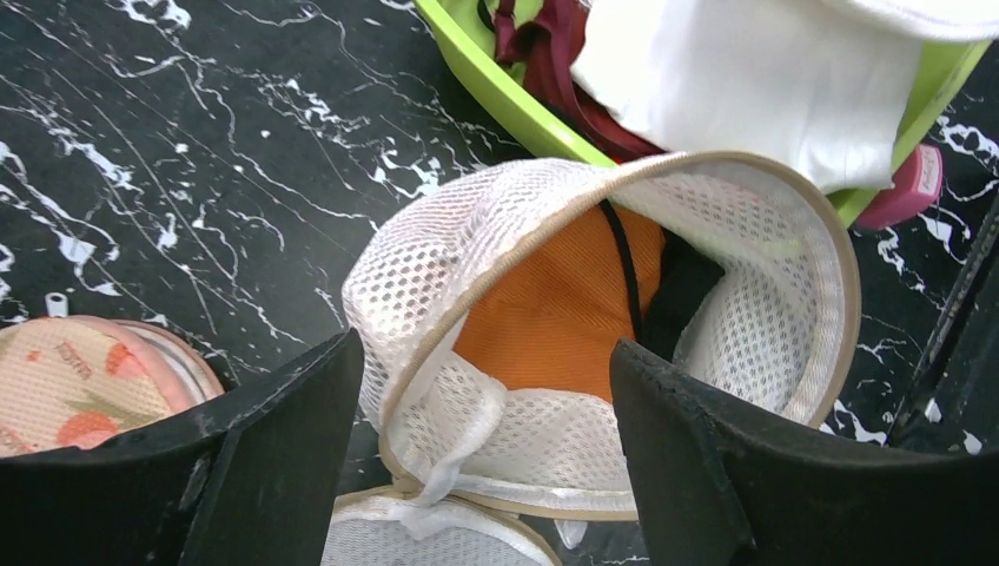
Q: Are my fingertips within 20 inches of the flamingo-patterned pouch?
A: yes
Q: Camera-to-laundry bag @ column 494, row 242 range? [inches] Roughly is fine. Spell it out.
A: six inches
